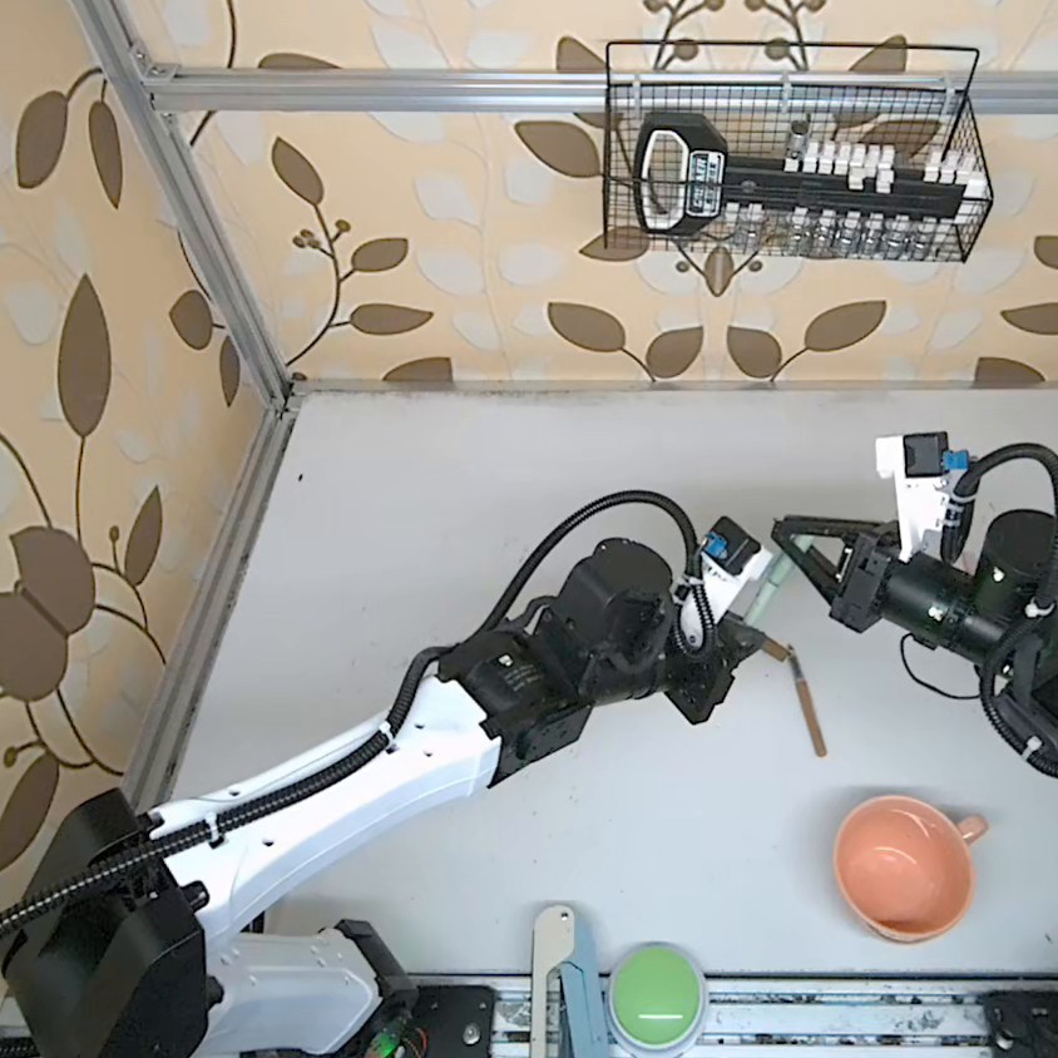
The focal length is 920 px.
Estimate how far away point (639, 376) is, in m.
1.25
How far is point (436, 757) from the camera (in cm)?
51.6
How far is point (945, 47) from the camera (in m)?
0.91
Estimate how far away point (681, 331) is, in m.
1.18
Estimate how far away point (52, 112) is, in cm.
83.4
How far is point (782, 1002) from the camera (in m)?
0.78
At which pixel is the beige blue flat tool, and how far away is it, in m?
(565, 969), 0.757 m
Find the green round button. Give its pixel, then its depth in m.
(659, 997), 0.753 m
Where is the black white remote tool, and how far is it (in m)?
(685, 176), 0.844 m
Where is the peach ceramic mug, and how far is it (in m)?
(909, 864), 0.832 m
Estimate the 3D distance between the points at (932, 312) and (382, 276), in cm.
68.5
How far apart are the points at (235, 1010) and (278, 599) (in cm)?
60.2
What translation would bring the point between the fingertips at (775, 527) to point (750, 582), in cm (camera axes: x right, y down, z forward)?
-2.5, 3.8, -5.3
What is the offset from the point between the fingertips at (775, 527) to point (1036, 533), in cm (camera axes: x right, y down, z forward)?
14.8, -0.3, -14.3
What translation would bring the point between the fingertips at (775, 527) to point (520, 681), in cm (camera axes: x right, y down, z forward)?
-17.8, 8.7, -15.9
